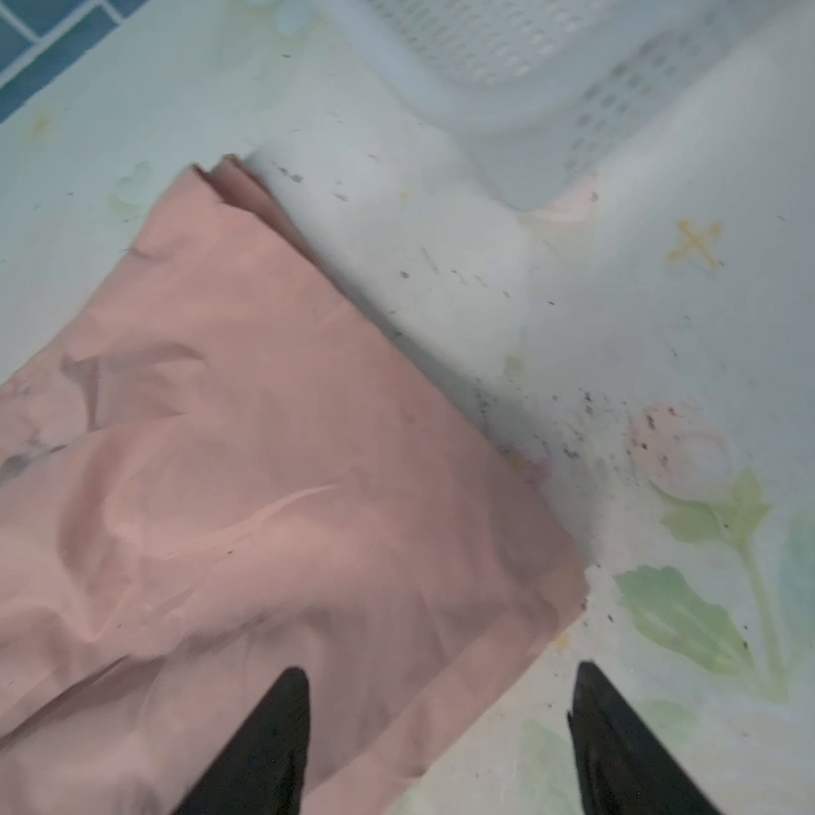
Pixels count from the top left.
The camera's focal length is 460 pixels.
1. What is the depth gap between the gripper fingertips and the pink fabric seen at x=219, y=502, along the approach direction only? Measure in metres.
0.129m ahead.
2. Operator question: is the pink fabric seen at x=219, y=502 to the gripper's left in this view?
Yes.
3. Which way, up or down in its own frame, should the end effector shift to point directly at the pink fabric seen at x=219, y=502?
You'd move down.
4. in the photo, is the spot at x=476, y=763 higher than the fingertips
No.
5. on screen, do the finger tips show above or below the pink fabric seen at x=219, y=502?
In the image, the finger tips are below the pink fabric seen at x=219, y=502.
